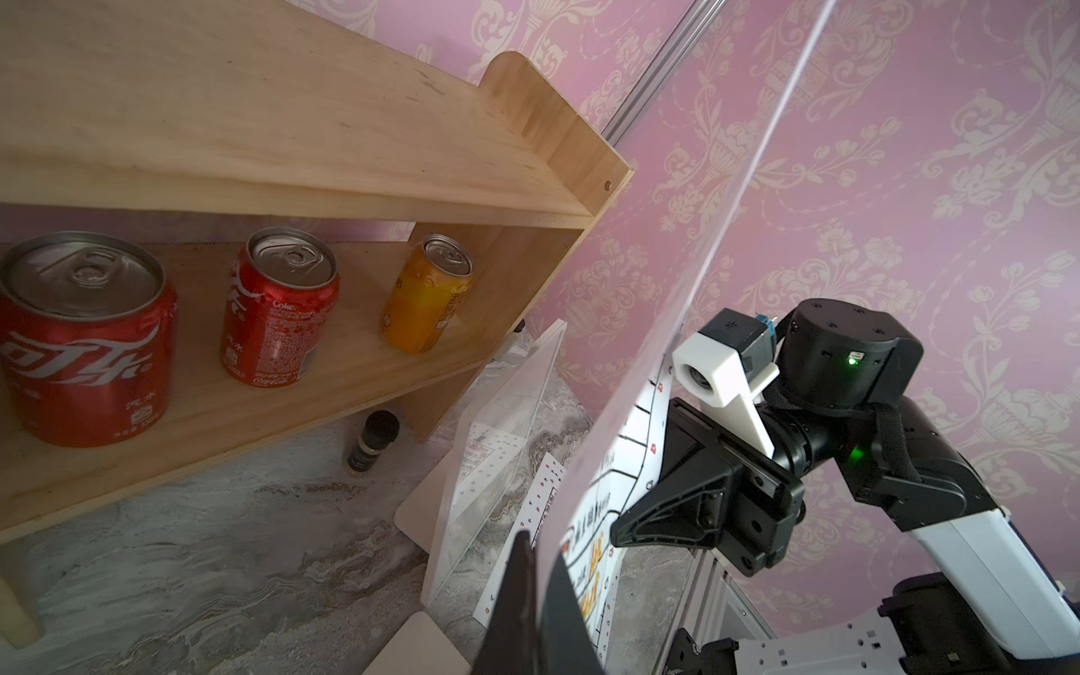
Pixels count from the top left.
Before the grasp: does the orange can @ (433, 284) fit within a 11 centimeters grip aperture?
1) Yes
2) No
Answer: 1
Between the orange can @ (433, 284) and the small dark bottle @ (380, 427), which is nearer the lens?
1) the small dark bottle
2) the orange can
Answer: 2
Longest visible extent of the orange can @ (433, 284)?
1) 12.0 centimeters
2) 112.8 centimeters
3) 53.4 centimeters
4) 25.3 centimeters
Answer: 1
